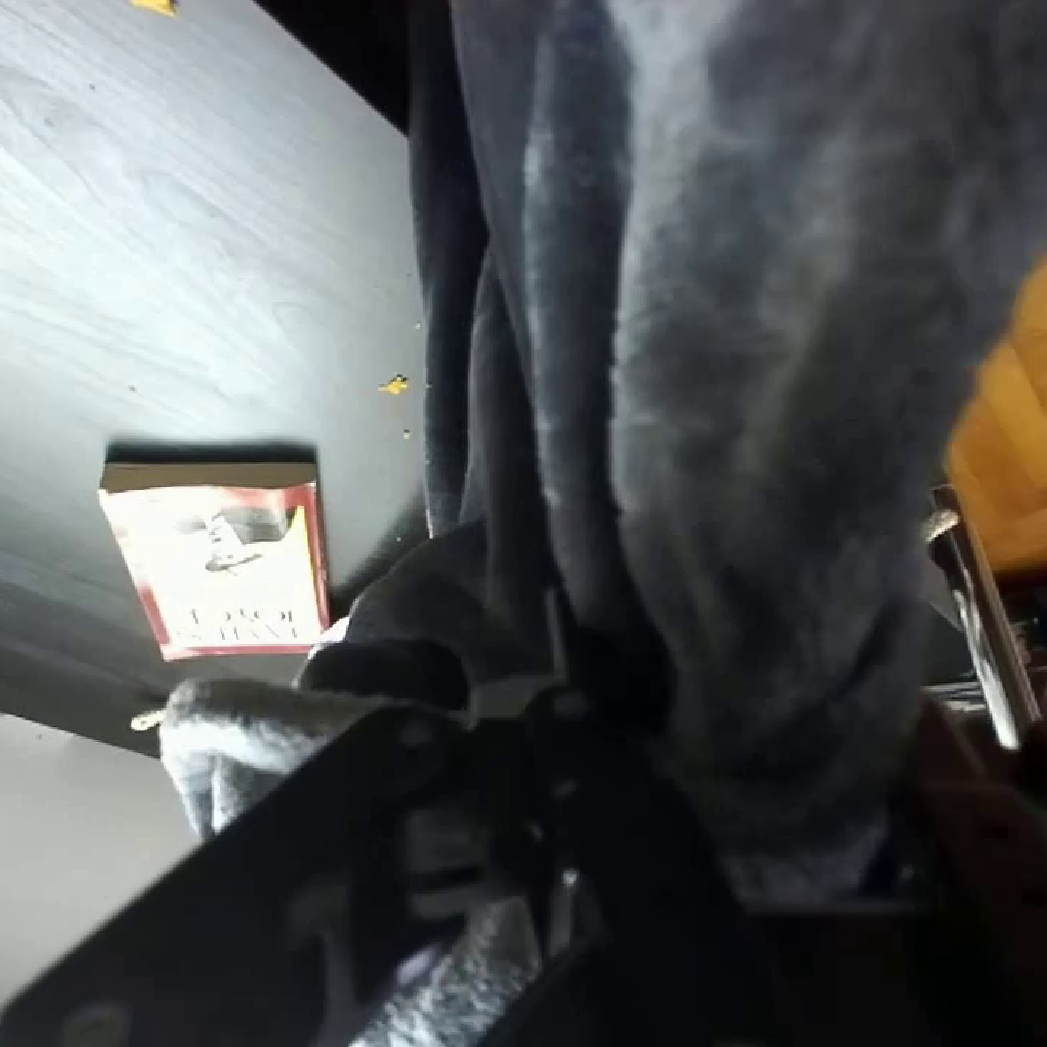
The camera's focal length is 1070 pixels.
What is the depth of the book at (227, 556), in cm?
56.7
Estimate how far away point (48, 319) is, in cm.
44.8
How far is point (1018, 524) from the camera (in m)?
1.363
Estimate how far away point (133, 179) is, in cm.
39.3
